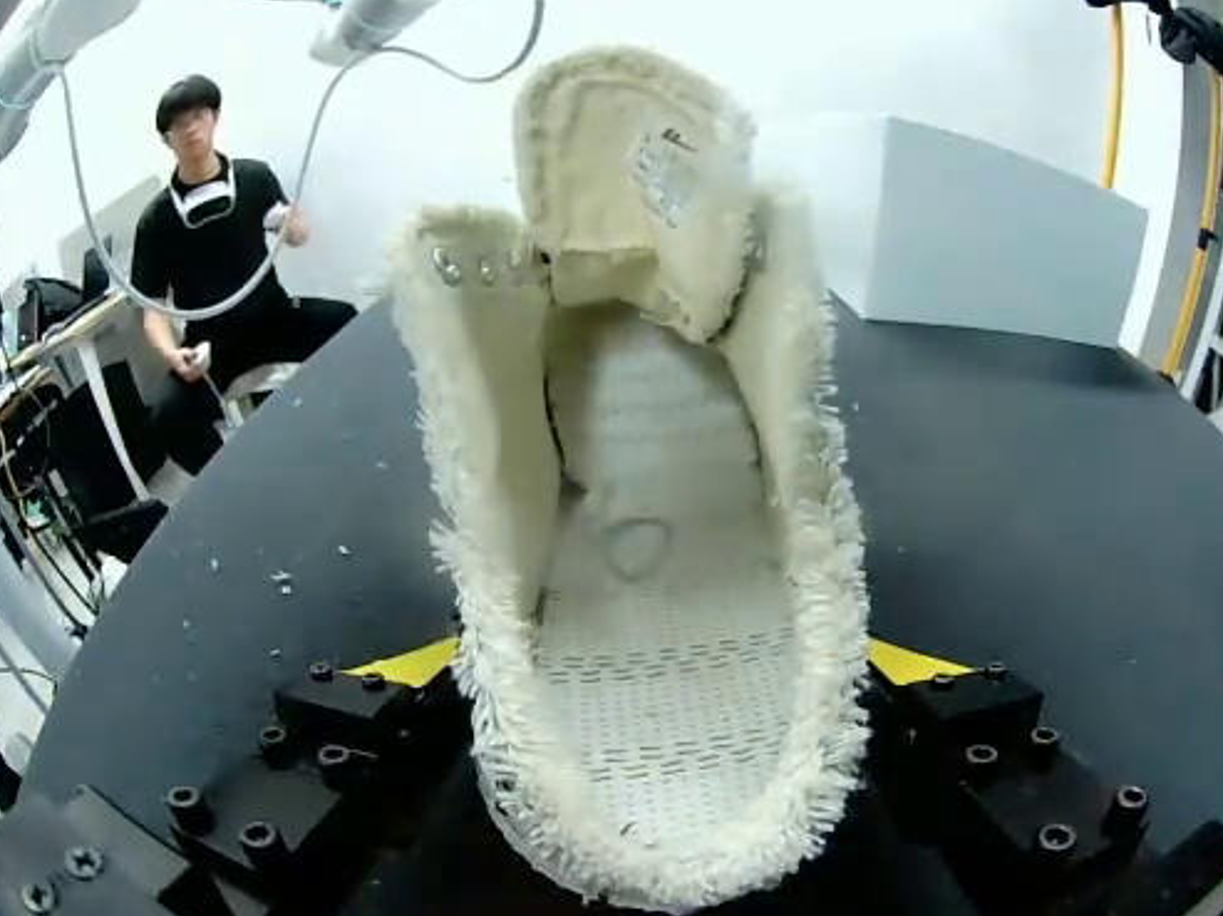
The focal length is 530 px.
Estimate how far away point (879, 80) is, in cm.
113.6
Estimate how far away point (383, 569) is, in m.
0.145
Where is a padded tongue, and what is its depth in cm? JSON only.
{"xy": [636, 150], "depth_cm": 13.9}
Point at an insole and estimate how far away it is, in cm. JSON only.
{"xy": [668, 651], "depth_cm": 11.4}
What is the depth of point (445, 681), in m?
0.081
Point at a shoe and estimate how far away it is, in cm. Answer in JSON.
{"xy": [651, 539], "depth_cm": 14.3}
